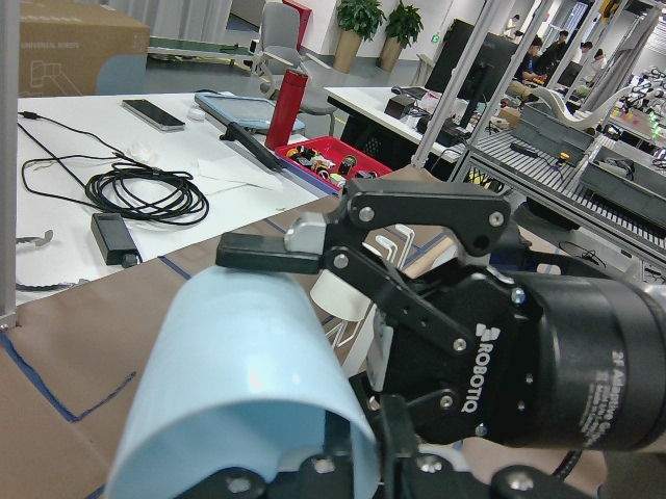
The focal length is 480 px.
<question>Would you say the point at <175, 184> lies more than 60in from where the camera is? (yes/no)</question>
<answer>No.</answer>
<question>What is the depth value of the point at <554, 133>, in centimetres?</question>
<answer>About 222.9cm.</answer>
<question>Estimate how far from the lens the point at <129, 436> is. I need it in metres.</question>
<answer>About 0.124m.</answer>
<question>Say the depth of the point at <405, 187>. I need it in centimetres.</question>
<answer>About 18.1cm.</answer>
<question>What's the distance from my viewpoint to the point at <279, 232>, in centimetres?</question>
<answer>About 87.4cm.</answer>
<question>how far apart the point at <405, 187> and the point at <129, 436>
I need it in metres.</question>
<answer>About 0.121m.</answer>
